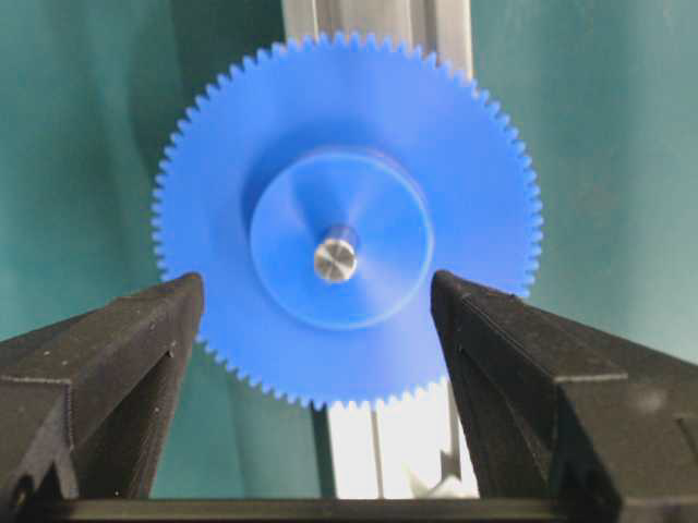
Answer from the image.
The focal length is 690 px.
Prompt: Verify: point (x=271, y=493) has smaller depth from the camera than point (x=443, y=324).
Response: No

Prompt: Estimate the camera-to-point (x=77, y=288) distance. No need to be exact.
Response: 28 centimetres

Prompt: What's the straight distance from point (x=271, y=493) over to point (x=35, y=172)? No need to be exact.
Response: 17 centimetres

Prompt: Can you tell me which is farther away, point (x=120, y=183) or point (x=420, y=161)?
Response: Point (x=120, y=183)

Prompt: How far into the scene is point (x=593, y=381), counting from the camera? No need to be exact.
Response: 10 centimetres

